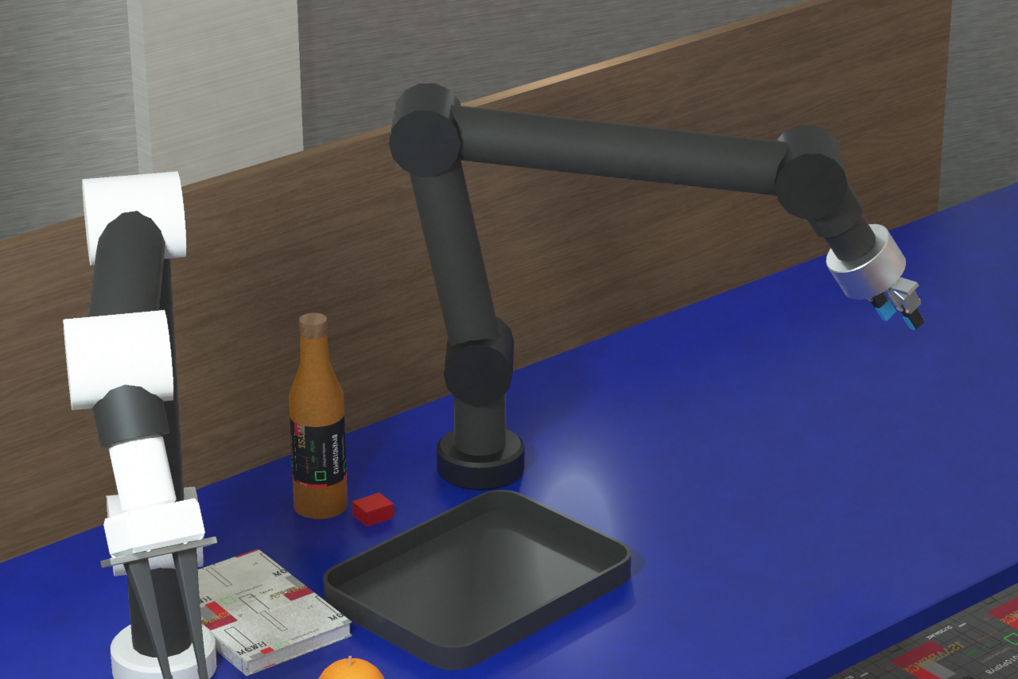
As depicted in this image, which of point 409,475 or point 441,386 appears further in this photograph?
point 441,386

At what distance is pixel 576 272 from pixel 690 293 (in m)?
0.23

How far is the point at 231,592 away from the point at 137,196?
0.56 m

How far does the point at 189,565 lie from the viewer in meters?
2.32

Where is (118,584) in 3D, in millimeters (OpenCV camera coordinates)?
(-415, 260, 2871)

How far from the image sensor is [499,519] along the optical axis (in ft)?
9.79

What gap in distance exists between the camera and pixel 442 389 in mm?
3531

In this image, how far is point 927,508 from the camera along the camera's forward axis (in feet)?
9.87

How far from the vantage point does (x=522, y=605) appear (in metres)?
2.82

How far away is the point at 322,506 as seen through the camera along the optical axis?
2988 millimetres

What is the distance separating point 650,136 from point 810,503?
0.46 m

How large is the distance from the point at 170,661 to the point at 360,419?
2.708ft

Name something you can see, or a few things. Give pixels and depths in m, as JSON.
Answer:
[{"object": "bottle", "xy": [317, 427], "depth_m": 2.945}, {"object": "book", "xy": [264, 613], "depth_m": 2.785}]

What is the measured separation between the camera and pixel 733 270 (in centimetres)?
382.2

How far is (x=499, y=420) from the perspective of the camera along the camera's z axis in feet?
9.99

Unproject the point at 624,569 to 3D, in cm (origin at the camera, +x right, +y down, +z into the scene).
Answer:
(12.2, 24.3, 285.9)

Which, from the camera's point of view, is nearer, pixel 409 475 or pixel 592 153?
pixel 592 153
